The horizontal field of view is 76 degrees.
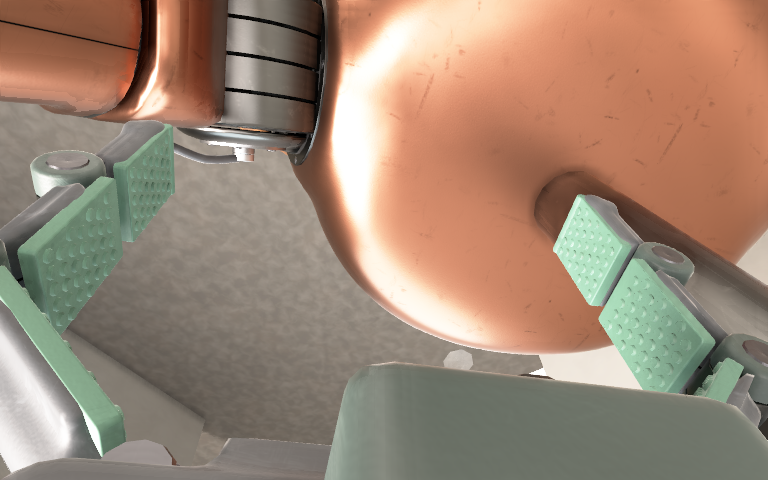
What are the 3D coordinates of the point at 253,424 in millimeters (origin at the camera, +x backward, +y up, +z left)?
(-2392, -903, 638)

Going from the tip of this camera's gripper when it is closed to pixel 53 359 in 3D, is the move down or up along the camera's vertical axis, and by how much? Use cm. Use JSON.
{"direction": "down", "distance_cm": 3.5}

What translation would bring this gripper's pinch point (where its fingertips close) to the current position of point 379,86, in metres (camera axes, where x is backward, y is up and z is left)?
(-0.134, 0.079, 0.001)

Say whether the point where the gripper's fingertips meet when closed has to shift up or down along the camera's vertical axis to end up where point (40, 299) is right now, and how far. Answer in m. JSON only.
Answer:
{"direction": "down", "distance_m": 0.029}

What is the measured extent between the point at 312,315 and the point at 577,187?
175.0cm

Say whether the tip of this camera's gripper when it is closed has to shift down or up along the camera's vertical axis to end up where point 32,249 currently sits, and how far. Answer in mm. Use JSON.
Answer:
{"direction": "down", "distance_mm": 19}

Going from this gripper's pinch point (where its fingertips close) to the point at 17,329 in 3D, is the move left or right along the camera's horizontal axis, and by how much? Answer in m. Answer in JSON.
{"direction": "left", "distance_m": 0.057}

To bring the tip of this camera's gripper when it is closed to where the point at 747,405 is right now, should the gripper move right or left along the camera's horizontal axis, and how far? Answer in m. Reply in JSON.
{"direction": "right", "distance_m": 0.079}

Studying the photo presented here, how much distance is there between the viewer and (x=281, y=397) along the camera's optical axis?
227.5 centimetres

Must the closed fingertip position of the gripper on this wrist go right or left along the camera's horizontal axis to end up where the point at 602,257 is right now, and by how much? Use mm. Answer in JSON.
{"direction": "right", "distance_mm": 71}

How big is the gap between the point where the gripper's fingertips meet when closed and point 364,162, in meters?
0.157

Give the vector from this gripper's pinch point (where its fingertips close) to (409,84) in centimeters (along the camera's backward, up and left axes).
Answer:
(-13.1, 8.0, -1.7)

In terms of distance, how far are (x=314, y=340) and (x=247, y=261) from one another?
47.7 centimetres

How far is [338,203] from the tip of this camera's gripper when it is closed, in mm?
177

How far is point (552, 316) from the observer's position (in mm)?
380

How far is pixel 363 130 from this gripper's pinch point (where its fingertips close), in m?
0.155

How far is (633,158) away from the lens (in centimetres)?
33.1

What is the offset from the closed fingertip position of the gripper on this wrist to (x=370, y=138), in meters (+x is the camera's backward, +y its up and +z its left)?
(-0.146, 0.049, 0.007)

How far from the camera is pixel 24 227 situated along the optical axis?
0.328 ft

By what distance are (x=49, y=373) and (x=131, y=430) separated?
7.556 feet
